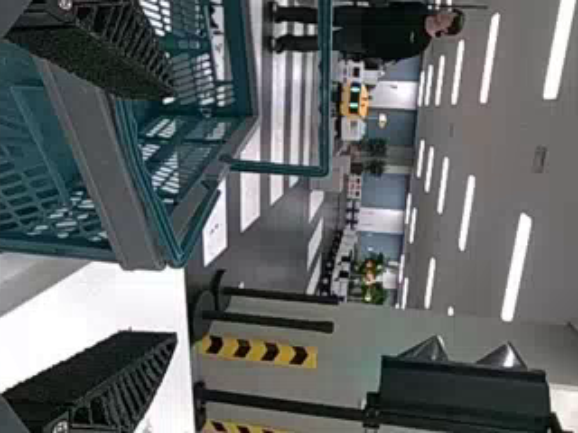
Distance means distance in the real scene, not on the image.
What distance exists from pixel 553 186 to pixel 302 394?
280.1 centimetres

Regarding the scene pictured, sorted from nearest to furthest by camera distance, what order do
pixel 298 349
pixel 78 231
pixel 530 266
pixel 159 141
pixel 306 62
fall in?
pixel 78 231 < pixel 159 141 < pixel 298 349 < pixel 530 266 < pixel 306 62

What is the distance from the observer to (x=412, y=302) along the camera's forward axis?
10585 millimetres

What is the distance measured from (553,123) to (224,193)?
301.4 cm

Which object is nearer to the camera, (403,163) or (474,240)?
(474,240)

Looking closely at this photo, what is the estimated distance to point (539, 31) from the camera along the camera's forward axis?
12.802 ft

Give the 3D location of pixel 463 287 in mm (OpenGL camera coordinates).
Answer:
(2778, -1140, -6009)

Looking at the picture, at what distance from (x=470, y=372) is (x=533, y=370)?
0.918 feet

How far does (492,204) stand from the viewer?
4964 millimetres

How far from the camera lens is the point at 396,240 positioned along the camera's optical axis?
13356mm

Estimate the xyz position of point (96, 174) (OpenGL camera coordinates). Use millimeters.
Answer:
(-124, 28, -266)

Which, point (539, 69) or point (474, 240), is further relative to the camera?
point (474, 240)

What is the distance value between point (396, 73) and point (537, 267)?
10.36 meters

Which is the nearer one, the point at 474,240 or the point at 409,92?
the point at 474,240

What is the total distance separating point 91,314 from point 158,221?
233 millimetres

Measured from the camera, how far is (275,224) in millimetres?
4479

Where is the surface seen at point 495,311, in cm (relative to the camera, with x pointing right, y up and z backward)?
(247.3, -113.8, -446.6)

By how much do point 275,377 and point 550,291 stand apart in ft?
8.08

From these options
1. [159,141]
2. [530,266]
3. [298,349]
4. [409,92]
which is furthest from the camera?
[409,92]

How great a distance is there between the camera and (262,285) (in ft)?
13.74

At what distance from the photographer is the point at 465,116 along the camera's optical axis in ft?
22.54

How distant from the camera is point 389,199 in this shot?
13.28m

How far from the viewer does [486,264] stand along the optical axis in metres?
4.97
